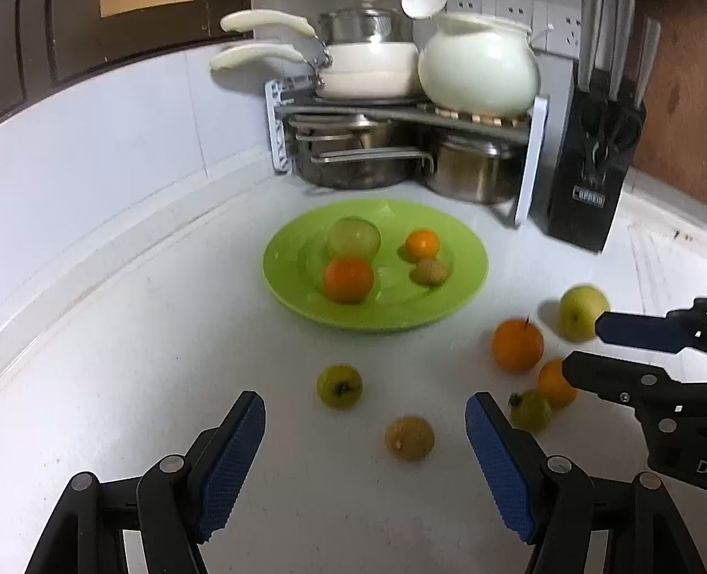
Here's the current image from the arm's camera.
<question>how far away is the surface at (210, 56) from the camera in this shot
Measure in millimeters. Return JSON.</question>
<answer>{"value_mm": 373}</answer>
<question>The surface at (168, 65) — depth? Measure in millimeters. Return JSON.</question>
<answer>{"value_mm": 329}</answer>
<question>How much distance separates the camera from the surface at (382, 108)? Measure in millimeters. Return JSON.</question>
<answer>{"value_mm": 397}</answer>
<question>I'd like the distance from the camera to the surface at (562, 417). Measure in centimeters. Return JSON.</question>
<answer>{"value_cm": 19.6}</answer>
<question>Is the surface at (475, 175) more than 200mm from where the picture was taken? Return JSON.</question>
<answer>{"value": true}</answer>
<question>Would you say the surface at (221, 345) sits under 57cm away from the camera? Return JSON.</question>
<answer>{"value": true}</answer>
